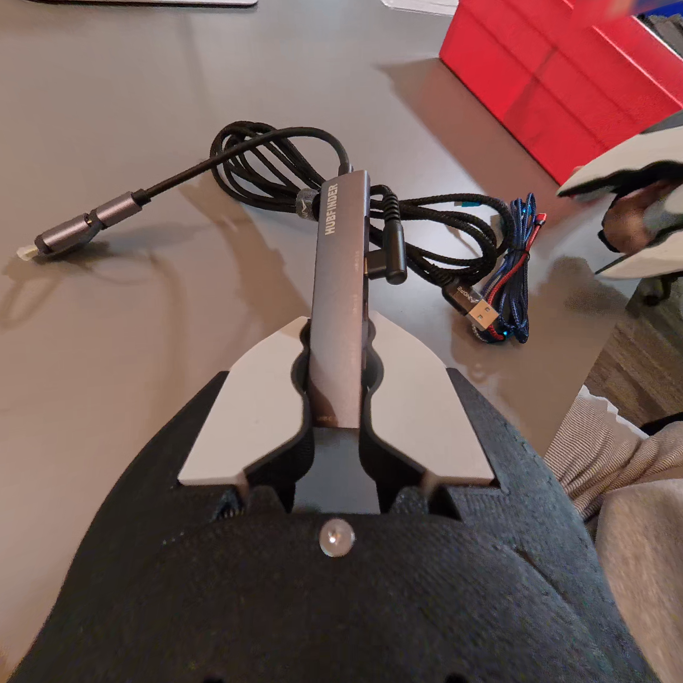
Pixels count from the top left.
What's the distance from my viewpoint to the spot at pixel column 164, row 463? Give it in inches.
about 2.6 inches
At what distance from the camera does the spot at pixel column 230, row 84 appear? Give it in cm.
about 24.4 centimeters
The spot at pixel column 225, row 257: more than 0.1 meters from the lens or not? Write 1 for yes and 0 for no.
1
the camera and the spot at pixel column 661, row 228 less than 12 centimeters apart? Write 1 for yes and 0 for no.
0
